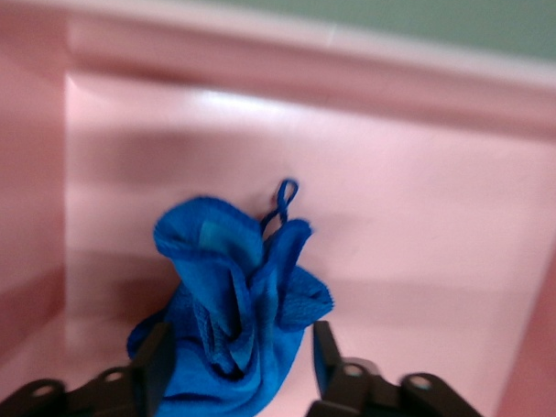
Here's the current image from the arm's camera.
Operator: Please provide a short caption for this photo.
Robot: Blue cloth in a pink bin
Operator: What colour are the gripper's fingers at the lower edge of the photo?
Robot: Black
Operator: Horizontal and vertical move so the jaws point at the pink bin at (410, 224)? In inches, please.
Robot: Right by 3.9 inches, then up by 1.7 inches.
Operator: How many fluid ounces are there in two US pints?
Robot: There are 32 US fluid ounces in two US pints.
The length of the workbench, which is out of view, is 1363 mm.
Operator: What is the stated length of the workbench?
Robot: 1363 mm
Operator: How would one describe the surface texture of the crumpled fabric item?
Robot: Soft and fuzzy, like towelling
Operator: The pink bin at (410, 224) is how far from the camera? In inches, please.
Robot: 8.5 inches.
